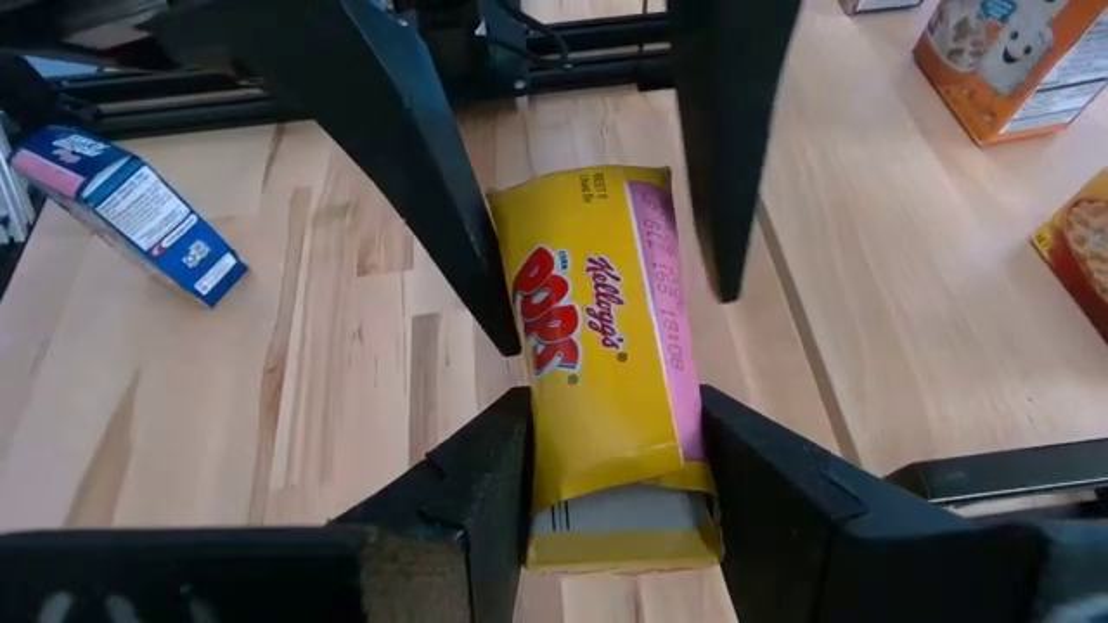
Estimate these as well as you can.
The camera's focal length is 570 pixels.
**Do you think the cereal box at <586, 231> or the orange box at <1070, 239> is closer to the camera?**
the cereal box

**How wide is the cereal box at <586, 231>, for grasping purposes? Report lengths in cm. No need to be exact.**
3cm

**Report the longest visible dimension of the cereal box at <586, 231>. Report lengths in cm. No need to be exact.**
7cm

